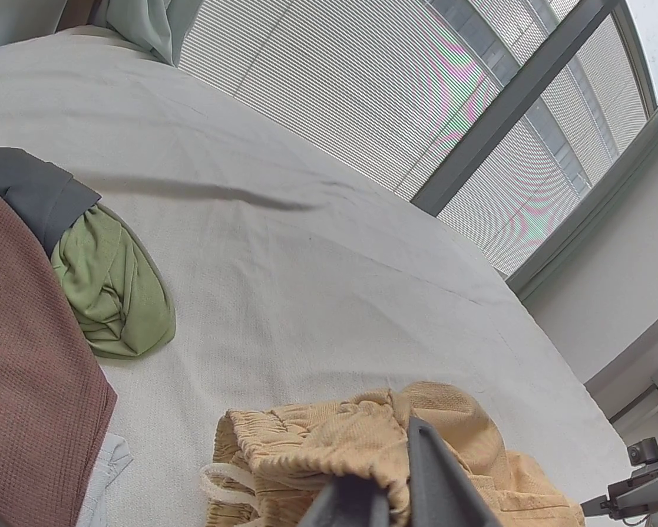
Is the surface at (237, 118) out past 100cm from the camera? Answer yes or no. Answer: No
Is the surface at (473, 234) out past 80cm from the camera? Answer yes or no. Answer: Yes
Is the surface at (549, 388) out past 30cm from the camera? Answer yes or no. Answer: Yes
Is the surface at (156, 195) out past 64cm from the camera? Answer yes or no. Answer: No
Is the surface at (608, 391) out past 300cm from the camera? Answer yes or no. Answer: No
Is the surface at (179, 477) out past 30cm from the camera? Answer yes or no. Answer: No
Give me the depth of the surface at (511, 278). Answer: About 182.7cm
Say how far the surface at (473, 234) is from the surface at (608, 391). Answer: About 168.7cm
